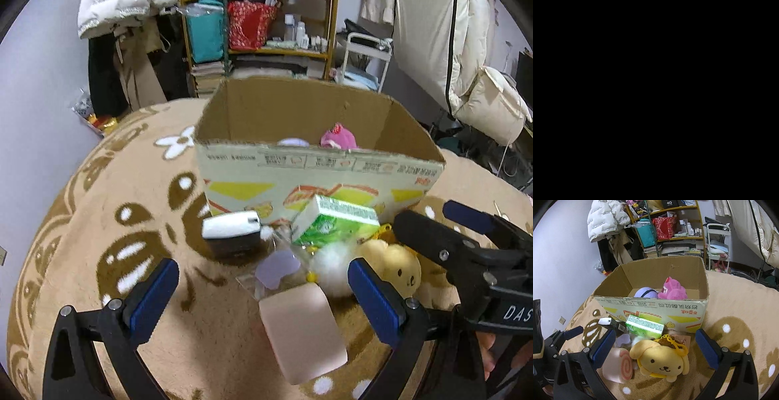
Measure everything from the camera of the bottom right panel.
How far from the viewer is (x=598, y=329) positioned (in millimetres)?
276

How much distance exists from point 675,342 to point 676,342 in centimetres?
1.5

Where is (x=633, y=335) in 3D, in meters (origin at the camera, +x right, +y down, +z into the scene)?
(-0.054, 0.082, 0.221)

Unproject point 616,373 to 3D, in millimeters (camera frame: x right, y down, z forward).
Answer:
(-75, 135, 133)

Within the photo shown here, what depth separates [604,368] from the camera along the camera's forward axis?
141mm

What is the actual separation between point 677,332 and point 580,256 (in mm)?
1339

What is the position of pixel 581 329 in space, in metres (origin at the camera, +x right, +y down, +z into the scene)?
(-0.172, 0.063, 0.164)

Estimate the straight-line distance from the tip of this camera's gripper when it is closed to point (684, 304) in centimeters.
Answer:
5.1

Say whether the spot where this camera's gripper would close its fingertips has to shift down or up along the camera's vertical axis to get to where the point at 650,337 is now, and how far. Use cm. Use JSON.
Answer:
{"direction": "down", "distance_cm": 3.3}

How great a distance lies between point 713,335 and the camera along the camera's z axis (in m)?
0.17

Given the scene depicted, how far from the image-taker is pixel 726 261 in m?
0.59

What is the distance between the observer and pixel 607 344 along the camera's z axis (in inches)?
3.33

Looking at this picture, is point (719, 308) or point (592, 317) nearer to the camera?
point (719, 308)

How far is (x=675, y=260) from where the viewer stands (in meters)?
0.22

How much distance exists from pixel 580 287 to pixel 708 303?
1.34 meters

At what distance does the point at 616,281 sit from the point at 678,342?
241mm

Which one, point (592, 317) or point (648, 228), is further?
point (648, 228)

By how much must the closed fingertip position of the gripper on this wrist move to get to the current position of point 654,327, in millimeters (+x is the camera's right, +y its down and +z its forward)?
(-3, 12, 47)

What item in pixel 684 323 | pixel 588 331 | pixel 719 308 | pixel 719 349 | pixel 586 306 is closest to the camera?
pixel 719 349

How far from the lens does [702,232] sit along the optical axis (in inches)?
24.68

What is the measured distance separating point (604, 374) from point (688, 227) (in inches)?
44.97

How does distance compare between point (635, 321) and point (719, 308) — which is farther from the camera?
point (719, 308)

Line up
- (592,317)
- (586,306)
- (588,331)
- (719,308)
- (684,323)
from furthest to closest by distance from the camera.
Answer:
(586,306) > (592,317) > (588,331) > (719,308) > (684,323)

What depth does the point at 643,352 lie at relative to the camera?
0.14 metres

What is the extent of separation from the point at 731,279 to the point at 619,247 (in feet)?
3.69

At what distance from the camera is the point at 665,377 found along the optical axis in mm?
131

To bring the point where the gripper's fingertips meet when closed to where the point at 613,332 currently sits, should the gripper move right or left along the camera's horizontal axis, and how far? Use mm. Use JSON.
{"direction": "left", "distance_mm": 51}
